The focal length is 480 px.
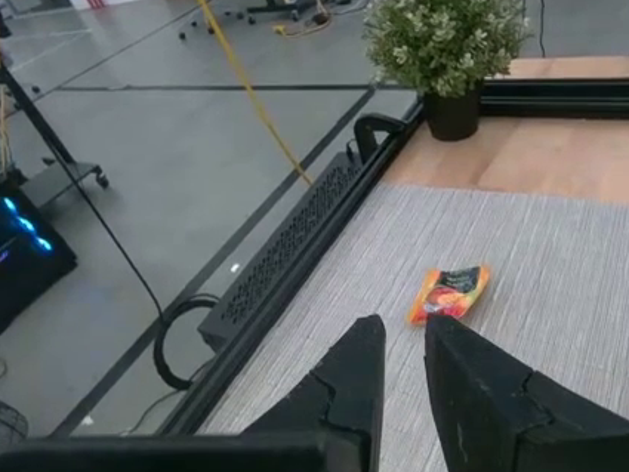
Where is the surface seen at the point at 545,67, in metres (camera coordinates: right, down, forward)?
(0.343, -0.251, 0.687)

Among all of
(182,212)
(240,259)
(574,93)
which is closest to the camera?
(574,93)

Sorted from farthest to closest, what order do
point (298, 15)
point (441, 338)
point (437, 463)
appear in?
point (298, 15) → point (437, 463) → point (441, 338)

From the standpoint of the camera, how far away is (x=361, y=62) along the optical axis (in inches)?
126.48

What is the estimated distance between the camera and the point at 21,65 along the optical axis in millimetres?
5194

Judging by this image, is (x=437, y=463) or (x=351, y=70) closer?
(x=437, y=463)

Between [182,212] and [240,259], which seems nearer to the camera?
[240,259]

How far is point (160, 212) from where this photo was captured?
2.49 metres

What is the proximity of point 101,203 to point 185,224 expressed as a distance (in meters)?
0.70

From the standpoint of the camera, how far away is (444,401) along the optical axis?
0.09 meters

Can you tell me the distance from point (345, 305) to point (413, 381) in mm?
110

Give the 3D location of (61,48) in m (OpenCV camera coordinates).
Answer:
(-2.716, -2.027, 5.405)

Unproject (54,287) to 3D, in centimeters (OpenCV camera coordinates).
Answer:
(-116.5, 23.4, 224.2)

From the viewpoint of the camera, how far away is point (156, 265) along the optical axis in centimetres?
214.5

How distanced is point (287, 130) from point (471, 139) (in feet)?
7.33

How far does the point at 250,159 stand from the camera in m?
2.65

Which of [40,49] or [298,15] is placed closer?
[298,15]

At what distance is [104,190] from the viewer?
9.377 ft

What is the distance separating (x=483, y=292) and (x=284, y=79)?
3.17 metres

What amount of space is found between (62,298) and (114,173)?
105.0 centimetres

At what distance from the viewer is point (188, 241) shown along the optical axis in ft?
7.24

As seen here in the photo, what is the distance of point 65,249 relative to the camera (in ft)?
7.48

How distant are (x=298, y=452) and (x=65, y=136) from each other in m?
4.16
